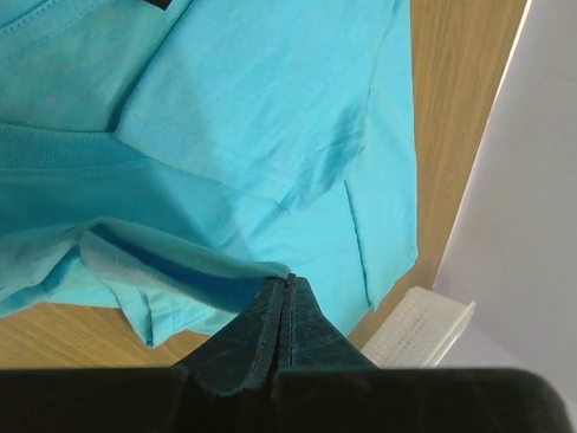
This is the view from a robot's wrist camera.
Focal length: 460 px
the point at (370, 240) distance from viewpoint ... 50.4cm
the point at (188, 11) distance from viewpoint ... 18.9cm
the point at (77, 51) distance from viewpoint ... 16.6cm
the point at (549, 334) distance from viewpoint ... 83.6cm
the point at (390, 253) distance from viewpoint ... 58.7cm
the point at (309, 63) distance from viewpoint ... 25.4cm
